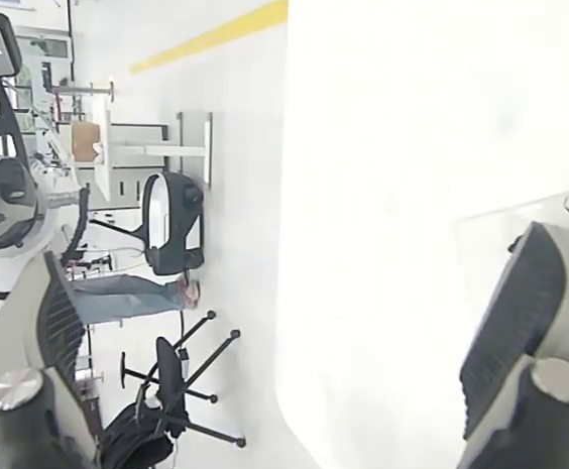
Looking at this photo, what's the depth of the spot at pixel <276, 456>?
roughly 226 cm
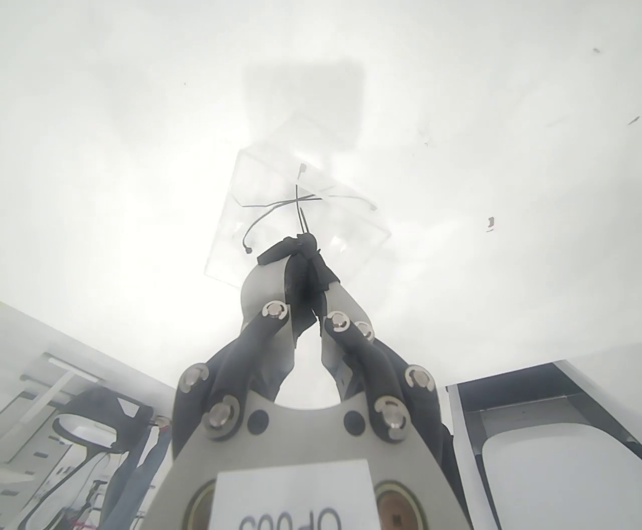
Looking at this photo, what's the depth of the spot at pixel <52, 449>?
roughly 215 cm
